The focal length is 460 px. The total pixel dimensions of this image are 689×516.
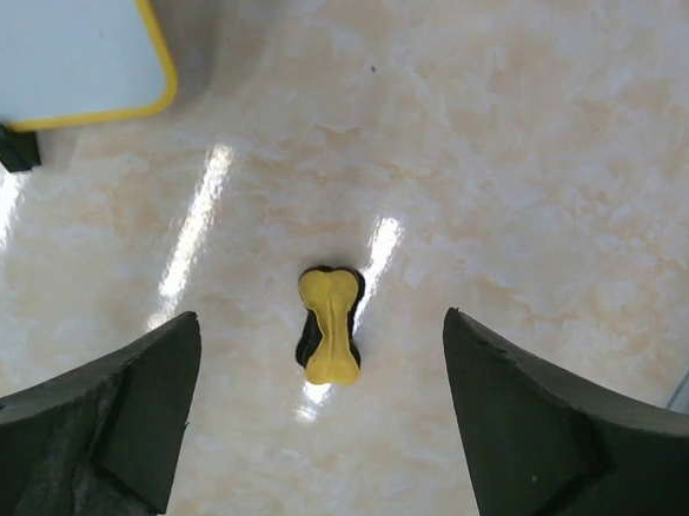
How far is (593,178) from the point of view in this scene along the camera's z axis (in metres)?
0.300

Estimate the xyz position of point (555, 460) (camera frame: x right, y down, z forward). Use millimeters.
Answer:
(35, 34, 77)

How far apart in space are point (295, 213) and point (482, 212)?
12.0 centimetres

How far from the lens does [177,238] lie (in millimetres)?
289

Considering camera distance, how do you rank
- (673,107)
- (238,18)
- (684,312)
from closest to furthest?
(238,18) < (673,107) < (684,312)

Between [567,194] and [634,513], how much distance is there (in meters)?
0.273

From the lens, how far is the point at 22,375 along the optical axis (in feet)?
0.975

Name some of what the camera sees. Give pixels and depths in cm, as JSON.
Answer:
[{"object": "glossy table", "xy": [524, 126], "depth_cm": 29.1}]

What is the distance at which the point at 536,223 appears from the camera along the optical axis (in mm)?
303

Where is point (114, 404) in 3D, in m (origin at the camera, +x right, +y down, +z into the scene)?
(-0.045, 0.029, 0.089)

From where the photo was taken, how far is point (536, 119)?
0.291 meters

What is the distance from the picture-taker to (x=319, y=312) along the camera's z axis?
0.281 metres

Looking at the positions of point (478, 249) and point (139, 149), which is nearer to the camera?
point (139, 149)

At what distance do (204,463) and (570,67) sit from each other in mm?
354

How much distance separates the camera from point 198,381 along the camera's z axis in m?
0.306

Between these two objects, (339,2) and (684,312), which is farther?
(684,312)

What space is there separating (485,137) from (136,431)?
260mm

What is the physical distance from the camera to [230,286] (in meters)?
0.296
